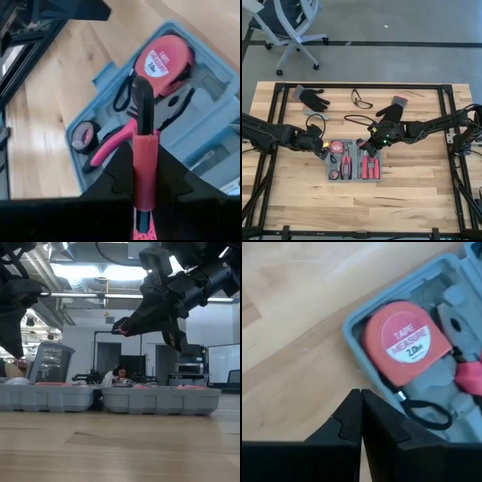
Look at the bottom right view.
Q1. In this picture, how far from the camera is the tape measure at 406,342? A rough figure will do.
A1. Around 18 cm.

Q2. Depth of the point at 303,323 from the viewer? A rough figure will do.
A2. It's about 18 cm away.

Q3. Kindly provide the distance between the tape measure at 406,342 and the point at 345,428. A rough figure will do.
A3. That's roughly 12 cm.

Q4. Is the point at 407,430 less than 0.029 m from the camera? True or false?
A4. False

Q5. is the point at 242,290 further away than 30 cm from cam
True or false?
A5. False

